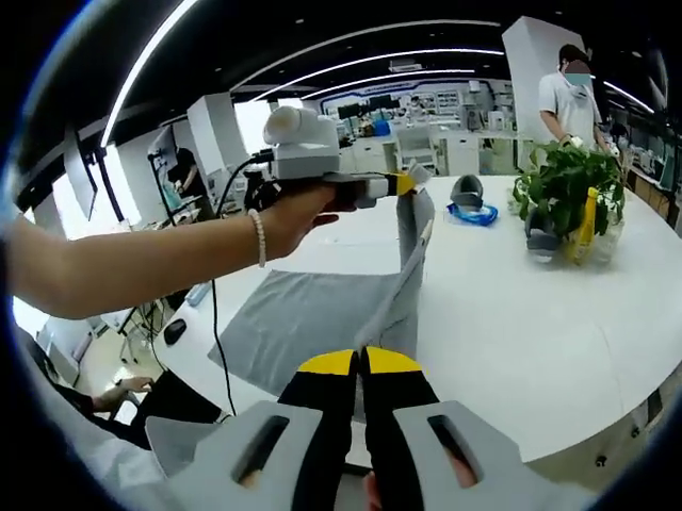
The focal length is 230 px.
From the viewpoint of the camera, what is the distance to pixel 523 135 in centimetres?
215.8

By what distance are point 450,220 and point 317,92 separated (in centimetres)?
701.1

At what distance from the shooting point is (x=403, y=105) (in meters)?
5.41

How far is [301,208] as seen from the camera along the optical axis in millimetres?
213

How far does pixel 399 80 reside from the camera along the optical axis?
5040 millimetres

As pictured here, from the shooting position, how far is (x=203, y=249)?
16.0 centimetres

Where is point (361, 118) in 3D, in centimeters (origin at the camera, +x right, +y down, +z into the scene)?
(23.3, -344.1, 527.5)

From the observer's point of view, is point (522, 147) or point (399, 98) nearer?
point (522, 147)

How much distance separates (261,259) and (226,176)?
3.55 metres

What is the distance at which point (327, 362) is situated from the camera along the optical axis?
3.67 inches

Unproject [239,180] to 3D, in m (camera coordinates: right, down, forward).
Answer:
(-1.772, -1.058, 3.081)

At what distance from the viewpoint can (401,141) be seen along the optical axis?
100.10 inches

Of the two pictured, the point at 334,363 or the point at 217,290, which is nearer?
the point at 334,363

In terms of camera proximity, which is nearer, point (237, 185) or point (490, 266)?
point (490, 266)

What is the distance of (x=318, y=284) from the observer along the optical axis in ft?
1.88

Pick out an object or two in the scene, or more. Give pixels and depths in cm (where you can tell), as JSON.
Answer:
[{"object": "white table", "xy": [512, 310], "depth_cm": 36.4}, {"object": "leafy green potted plant", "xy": [565, 192]}, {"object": "soft grey cloth towel", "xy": [309, 314], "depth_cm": 48.8}]

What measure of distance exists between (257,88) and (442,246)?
19.200 ft

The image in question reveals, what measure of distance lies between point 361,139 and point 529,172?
295.4 cm
